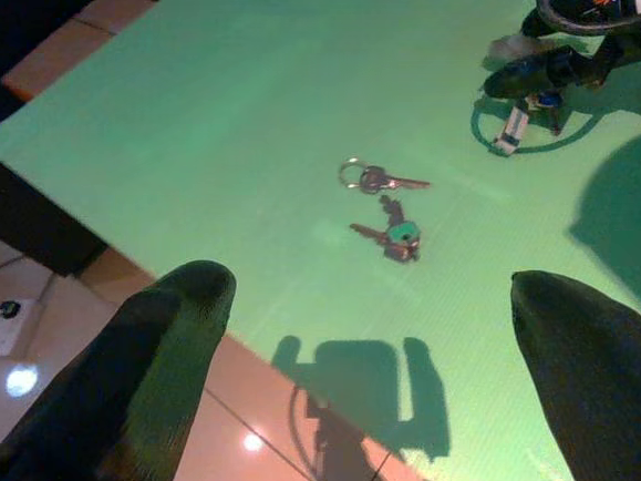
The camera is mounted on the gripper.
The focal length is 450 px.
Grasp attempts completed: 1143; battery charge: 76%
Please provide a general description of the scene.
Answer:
Two small groups of keys lie on a flat surface, between two dark gripper fingers that extend in from the sides of the view. Some dark equipment with cables is visible in the upper right corner, and a shadow falls across the near part of the surface. A tiled floor can be seen beyond the edge of the surface.
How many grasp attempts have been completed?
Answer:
A total of 1143 grasp attempts have been completed.
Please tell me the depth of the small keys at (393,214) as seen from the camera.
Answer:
31.1 cm
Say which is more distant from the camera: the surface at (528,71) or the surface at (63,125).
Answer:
the surface at (63,125)
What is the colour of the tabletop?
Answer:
Green
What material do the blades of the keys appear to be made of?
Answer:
Metal
